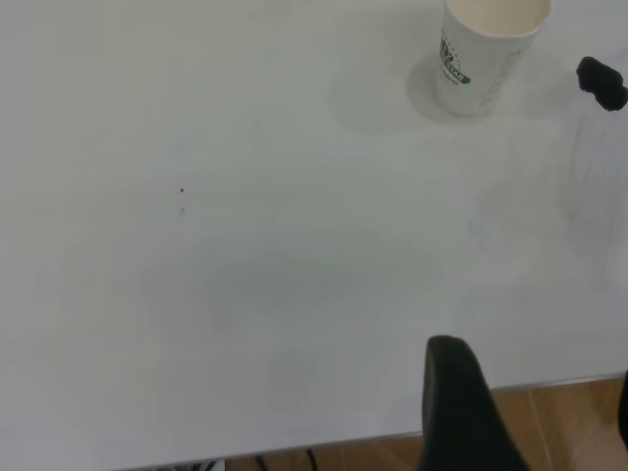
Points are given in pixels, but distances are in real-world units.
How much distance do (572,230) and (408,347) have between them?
0.18 m

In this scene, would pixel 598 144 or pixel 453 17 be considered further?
pixel 598 144

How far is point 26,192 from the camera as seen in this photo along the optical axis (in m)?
0.55

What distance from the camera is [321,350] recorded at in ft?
1.59

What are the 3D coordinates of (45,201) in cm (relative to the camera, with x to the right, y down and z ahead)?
(-24.6, -3.7, 54.3)

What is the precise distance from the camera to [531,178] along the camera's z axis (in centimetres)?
55.5

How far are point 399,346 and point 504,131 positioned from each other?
24.0 centimetres

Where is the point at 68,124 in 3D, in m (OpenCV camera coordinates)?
(-0.241, -0.114, 0.580)

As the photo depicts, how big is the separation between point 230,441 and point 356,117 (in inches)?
12.57

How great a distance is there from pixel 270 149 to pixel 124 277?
177 mm

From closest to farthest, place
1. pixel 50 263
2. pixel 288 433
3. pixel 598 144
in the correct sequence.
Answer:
pixel 288 433 < pixel 50 263 < pixel 598 144

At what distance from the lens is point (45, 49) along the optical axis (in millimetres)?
621

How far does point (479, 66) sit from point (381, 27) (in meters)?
0.17

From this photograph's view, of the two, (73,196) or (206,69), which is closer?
(73,196)

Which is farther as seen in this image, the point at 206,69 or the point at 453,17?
the point at 206,69

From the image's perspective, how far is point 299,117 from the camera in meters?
0.59

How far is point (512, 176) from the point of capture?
1.826 feet

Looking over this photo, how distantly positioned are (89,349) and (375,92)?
35.4cm

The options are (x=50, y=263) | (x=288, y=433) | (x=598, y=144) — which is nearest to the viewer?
(x=288, y=433)

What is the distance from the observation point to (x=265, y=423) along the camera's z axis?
0.46 meters

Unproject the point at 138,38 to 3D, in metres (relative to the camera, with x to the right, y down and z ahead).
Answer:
(-0.188, -0.212, 0.628)

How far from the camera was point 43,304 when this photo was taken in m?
0.50

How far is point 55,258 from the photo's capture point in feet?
1.70
